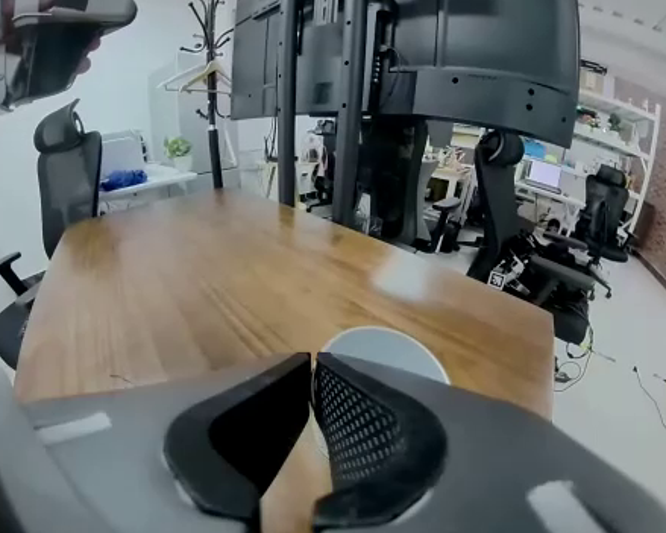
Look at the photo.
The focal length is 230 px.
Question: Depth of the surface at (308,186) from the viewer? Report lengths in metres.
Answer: The surface at (308,186) sits about 3.14 metres away.

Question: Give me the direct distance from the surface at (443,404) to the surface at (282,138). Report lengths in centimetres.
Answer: They're about 64 centimetres apart.

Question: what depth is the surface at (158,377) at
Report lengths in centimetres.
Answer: Close to 17 centimetres.

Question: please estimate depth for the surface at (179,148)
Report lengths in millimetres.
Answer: I'd say 929 millimetres.

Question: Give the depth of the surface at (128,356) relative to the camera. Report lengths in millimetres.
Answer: About 184 millimetres.

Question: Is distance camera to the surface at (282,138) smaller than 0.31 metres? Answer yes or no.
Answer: No.

